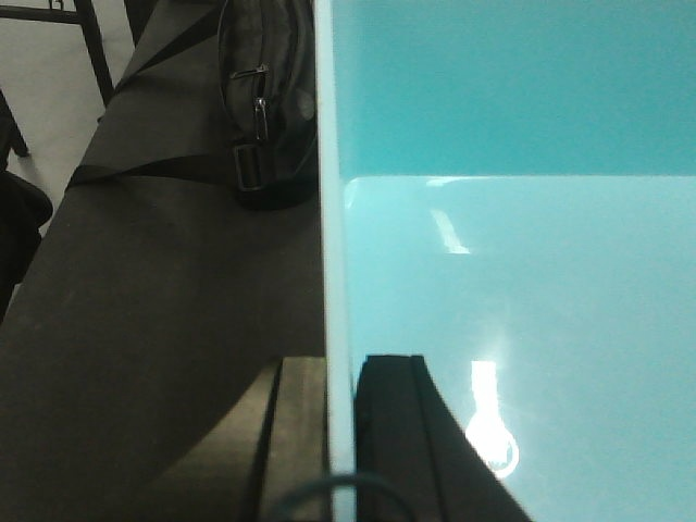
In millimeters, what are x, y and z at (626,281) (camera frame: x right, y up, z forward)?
(111, -17, 209)

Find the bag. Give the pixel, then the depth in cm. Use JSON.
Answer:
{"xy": [268, 97], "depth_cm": 56.4}

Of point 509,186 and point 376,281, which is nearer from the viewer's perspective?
point 376,281

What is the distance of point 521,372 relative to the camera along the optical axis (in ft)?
0.62

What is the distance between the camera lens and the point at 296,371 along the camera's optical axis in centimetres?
9.5

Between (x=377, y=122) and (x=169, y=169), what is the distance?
17.63 inches

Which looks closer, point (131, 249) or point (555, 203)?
point (555, 203)

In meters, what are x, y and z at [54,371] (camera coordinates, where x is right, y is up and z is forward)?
(-0.250, -0.120, 0.480)

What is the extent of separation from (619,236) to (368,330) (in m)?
0.11

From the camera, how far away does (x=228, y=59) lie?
2.038 ft

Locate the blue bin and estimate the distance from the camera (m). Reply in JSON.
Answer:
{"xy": [510, 272], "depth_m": 0.214}

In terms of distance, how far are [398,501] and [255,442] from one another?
22 millimetres

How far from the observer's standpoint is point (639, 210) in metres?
0.22

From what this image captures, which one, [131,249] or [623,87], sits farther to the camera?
[131,249]

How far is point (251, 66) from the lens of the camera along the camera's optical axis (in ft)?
2.01

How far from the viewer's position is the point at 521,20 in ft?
0.61

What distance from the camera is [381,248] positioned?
8.14 inches

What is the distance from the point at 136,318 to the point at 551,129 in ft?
1.43

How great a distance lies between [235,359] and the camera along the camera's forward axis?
50.5cm
